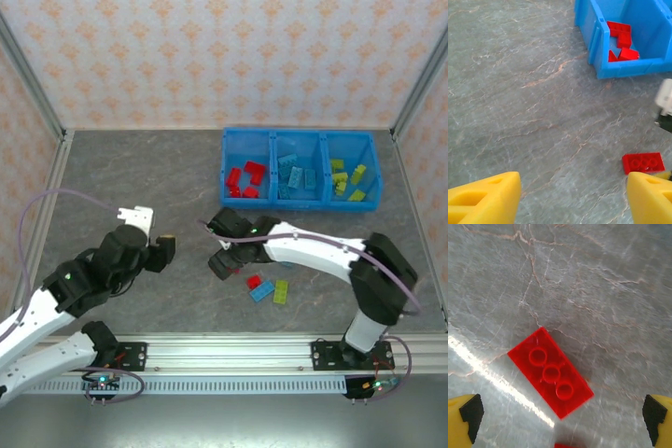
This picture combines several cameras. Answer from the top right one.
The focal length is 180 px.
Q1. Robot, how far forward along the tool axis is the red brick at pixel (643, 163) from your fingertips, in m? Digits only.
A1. 0.174

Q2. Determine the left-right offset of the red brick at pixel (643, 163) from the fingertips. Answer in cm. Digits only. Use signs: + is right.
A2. 11.9

